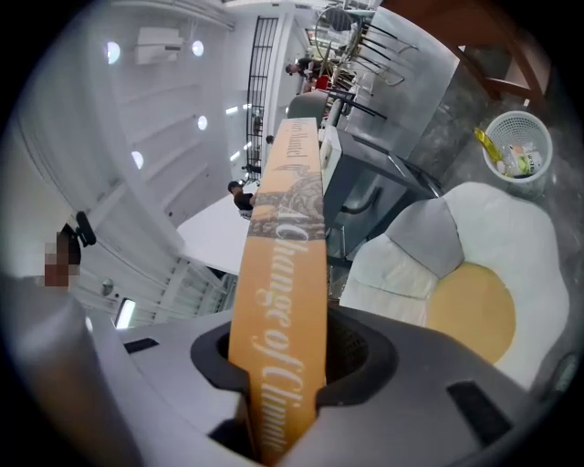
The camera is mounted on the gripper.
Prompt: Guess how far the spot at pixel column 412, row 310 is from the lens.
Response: 430 mm

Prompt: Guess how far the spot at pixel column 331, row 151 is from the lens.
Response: 354 mm

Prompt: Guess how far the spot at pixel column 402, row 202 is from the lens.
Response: 493 mm

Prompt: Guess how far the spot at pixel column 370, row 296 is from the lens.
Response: 527 mm

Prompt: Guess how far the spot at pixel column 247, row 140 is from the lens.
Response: 5177 mm

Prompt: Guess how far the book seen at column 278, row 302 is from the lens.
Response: 69 mm

